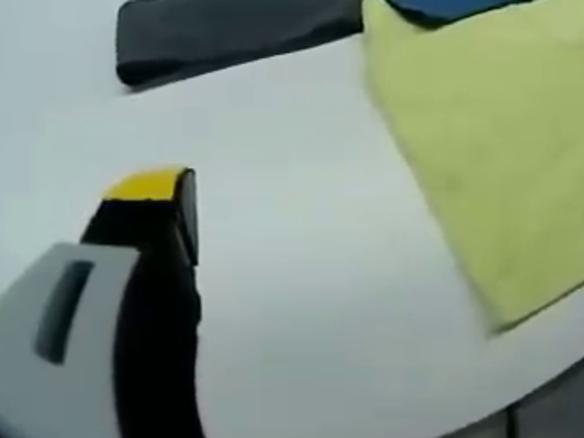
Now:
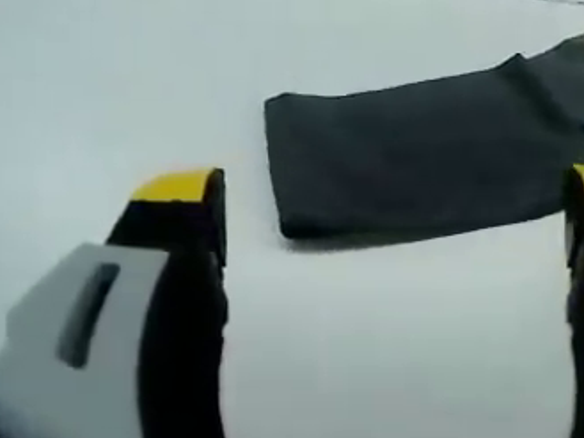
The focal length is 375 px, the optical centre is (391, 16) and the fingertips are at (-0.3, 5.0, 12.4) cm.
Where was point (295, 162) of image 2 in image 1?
[133, 39]
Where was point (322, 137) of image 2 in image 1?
[154, 21]
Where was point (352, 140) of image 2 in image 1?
[173, 18]
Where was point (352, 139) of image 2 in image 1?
[174, 17]
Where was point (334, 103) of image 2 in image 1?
[166, 0]
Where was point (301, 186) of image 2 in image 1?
[135, 52]
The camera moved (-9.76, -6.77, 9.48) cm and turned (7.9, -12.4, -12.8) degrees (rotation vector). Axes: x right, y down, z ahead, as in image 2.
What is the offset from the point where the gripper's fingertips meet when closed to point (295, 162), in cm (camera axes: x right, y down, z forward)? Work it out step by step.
Match in image 1: (133, 39)
Lens distortion: too large to triangulate
Estimated depth: about 19.9 cm
Right of the camera: about -5.5 cm
Down from the camera: about 8.4 cm
Offset = (right, down, depth) - fingertips = (-5.5, 8.4, 19.9) - (-0.3, 5.0, 12.4) = (-5.2, 3.4, 7.5) cm
Between the fingers? no
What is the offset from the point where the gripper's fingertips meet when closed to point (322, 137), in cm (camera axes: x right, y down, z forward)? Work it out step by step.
Match in image 1: (154, 21)
Lens distortion: too large to triangulate
Estimated depth: about 22.0 cm
Right of the camera: about -4.3 cm
Down from the camera: about 7.5 cm
Offset = (right, down, depth) - fingertips = (-4.3, 7.5, 22.0) - (-0.3, 5.0, 12.4) = (-4.0, 2.5, 9.6) cm
Between the fingers? no
